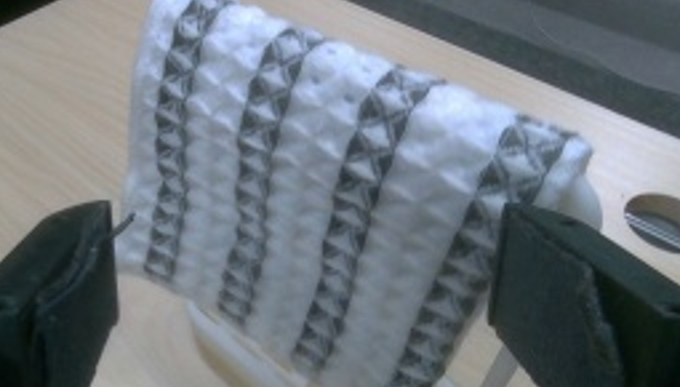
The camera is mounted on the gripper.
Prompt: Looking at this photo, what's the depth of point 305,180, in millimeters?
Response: 176 mm.

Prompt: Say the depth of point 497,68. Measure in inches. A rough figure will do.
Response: 20 in.

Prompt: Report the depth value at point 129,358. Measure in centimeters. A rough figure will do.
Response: 30 cm.

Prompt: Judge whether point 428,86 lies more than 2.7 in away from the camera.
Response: Yes.

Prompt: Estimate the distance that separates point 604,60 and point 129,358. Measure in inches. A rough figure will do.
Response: 62 in.

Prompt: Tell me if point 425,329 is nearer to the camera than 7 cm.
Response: No.

